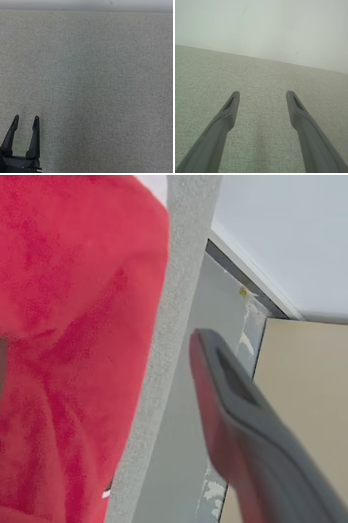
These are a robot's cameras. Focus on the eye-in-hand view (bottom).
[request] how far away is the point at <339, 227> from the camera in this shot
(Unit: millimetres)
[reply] About 669 mm from the camera.
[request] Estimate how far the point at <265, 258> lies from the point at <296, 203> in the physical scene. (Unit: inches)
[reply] I get 6.8 in.
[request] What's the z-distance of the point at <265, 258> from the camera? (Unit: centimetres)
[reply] Looks like 80.7 cm.
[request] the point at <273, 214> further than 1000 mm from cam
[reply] no
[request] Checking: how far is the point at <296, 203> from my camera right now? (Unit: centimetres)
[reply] Roughly 63.9 cm.
